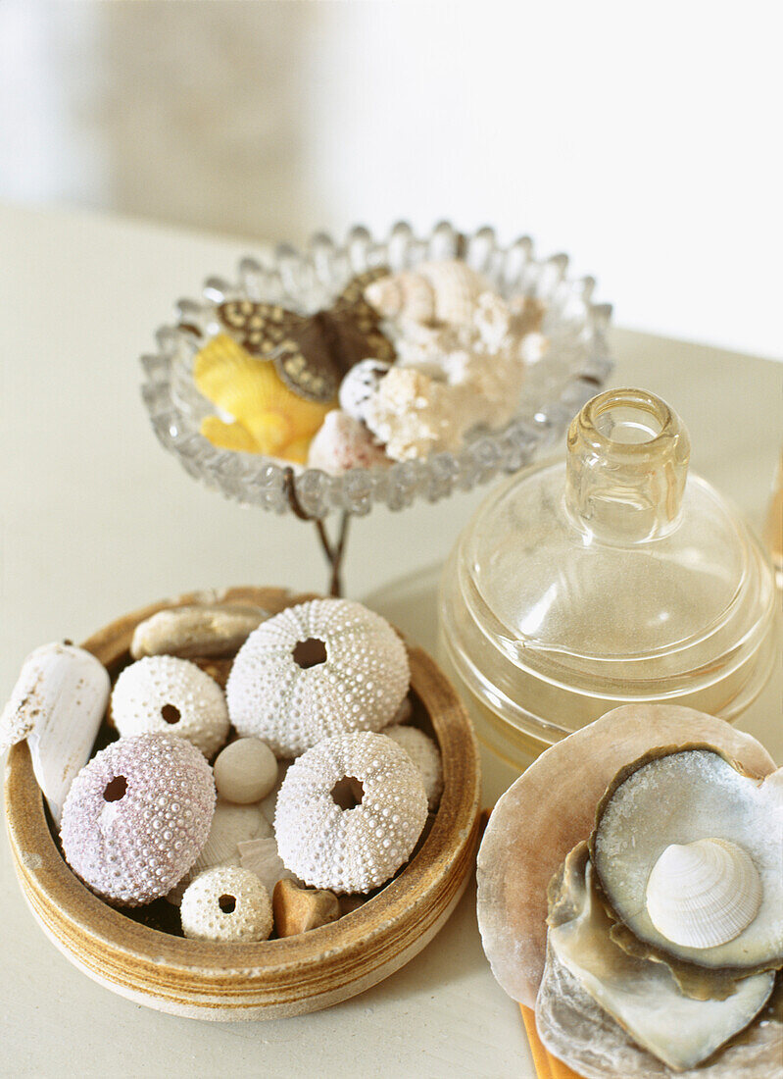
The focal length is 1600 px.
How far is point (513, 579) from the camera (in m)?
0.484
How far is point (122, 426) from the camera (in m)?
0.658
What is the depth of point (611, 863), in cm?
42.5
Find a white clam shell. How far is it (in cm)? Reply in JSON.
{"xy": [704, 893], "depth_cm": 40.7}
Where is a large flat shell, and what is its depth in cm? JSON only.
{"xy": [569, 821], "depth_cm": 44.0}
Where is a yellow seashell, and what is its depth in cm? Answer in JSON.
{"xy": [254, 402], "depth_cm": 55.6}
